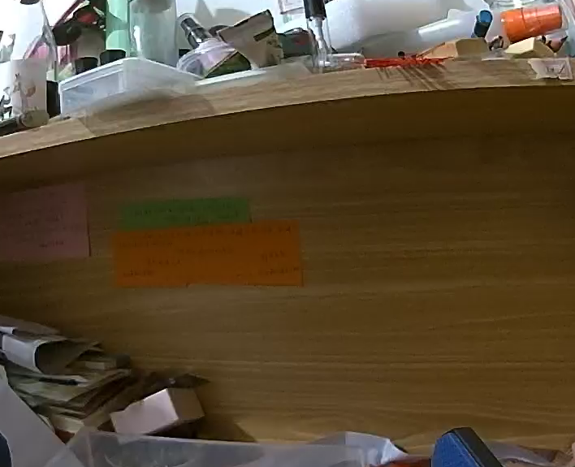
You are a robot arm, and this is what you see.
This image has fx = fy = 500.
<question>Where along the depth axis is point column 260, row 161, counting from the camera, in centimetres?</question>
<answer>48.9 centimetres</answer>
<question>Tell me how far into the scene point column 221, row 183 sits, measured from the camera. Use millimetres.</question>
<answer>499 millimetres</answer>
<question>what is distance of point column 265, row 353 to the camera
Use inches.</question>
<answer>19.8 inches</answer>
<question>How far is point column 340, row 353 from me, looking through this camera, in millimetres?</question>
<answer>487 millimetres</answer>
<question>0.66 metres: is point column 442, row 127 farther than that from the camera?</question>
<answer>no</answer>
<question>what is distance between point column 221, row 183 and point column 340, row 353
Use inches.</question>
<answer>8.1 inches</answer>
